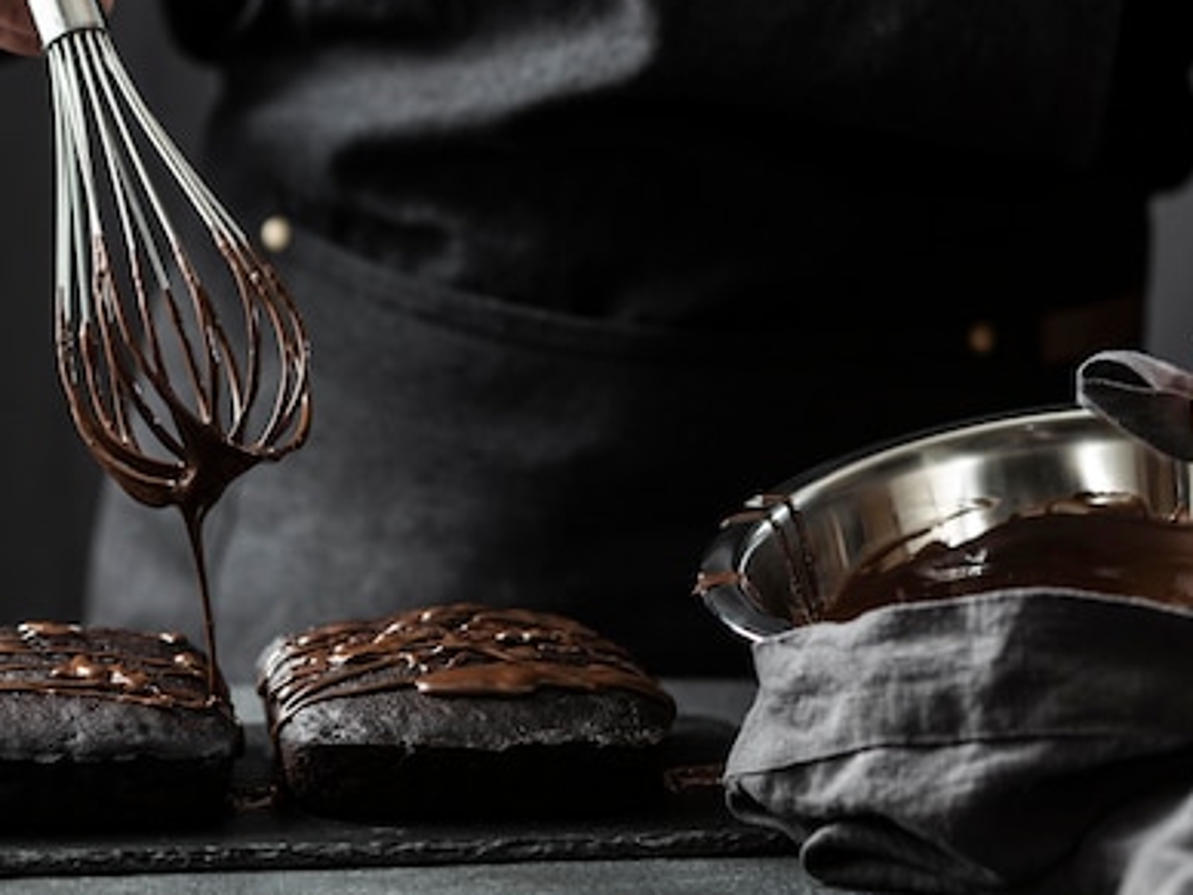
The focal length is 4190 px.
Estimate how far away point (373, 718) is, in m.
1.31
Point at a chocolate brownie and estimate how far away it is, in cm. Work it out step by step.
Position in the image: (462, 715)
Edge pixels: (269, 712), (671, 721)
Size in pixels = √((671 - 269)² + (721 - 712)²) = 402 px
Real size ≈ 12.6 cm
Distance from the camera = focal length · real size / size in pixels = 4190 · 12.6 / 402 = 131.3 cm
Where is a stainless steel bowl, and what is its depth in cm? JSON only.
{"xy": [1013, 484], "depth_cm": 139.5}
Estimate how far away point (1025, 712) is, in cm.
119.3
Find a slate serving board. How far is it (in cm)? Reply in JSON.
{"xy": [241, 841], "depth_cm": 127.5}
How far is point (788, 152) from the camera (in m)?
1.59
